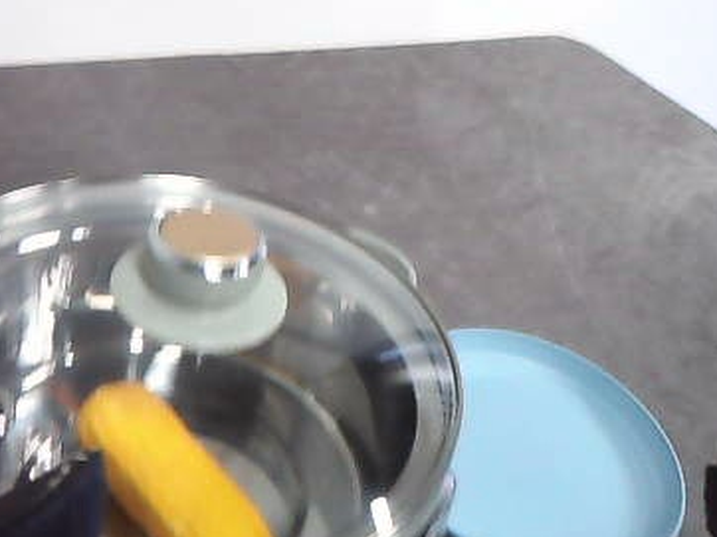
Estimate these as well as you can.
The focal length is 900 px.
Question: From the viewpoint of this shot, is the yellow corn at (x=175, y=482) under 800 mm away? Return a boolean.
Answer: true

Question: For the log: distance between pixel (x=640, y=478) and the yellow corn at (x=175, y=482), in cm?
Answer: 31.6 cm

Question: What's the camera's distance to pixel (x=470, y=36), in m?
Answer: 1.118 m

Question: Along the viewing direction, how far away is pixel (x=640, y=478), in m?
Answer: 0.562 m

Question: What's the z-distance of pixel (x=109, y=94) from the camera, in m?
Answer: 0.801 m

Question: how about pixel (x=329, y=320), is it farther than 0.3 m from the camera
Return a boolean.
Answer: true

